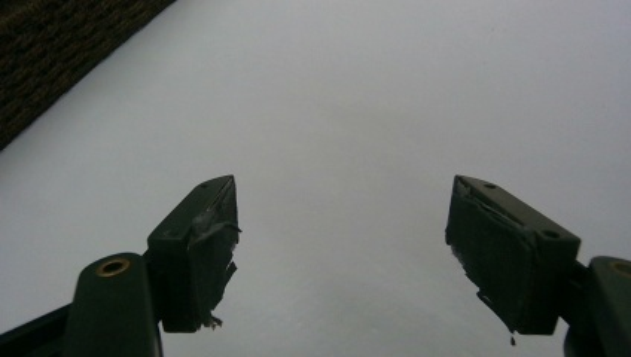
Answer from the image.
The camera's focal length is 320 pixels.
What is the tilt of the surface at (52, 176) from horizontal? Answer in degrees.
0
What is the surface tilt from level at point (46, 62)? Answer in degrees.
86
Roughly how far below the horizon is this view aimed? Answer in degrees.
57
